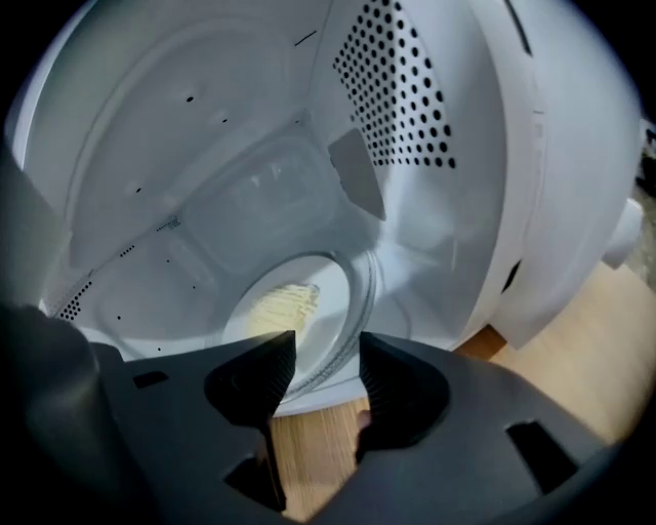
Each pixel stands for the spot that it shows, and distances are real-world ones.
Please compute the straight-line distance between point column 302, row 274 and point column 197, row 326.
Approx. 17.3 centimetres.
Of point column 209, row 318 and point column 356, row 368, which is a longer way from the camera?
Point column 209, row 318.
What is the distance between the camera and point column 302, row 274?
Approx. 16.2 centimetres.
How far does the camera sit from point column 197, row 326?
Approx. 16.7 centimetres.
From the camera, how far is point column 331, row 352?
Approx. 9.6 centimetres.
